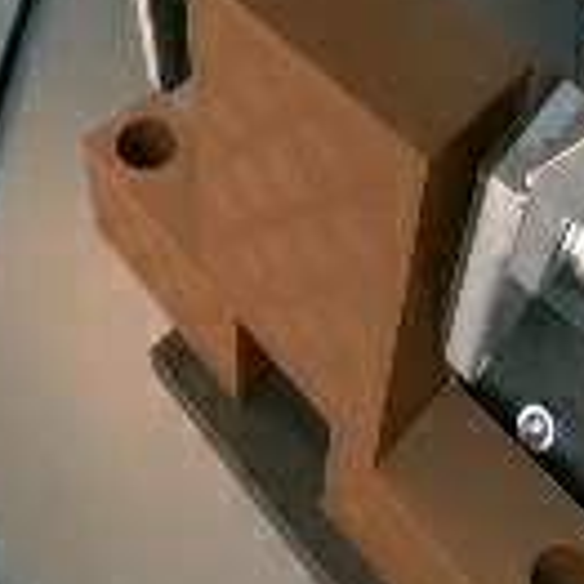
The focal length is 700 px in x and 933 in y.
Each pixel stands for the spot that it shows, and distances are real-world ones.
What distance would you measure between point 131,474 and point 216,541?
0.044 meters

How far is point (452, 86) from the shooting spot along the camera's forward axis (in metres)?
0.115

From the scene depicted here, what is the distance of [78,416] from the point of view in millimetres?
283

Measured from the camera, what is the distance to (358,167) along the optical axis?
0.118 meters

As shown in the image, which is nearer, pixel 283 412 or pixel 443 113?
pixel 443 113

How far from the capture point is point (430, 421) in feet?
0.542

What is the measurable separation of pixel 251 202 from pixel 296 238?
14mm

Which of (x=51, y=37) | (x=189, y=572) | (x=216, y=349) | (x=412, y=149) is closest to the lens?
(x=412, y=149)

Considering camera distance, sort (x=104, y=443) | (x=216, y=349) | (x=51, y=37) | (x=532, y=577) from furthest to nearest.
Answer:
(x=51, y=37) > (x=104, y=443) > (x=216, y=349) > (x=532, y=577)

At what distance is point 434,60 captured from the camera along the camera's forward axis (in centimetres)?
11.9

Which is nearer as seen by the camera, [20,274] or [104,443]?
[104,443]

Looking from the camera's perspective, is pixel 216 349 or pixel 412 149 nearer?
pixel 412 149

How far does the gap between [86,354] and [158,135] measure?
0.297 feet

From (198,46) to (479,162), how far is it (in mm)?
59

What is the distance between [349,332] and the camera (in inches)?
5.54

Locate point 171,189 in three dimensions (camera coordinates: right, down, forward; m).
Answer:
(-0.035, -0.022, 0.202)

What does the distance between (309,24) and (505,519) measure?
0.091m

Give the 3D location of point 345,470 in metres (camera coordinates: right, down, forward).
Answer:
(0.013, 0.032, 0.167)

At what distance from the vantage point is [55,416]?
289 millimetres

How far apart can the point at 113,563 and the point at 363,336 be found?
0.568 ft

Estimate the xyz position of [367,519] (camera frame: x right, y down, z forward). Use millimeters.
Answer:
(18, 42, 168)

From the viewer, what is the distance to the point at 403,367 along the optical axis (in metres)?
0.140

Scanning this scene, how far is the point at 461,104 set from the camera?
0.113 m
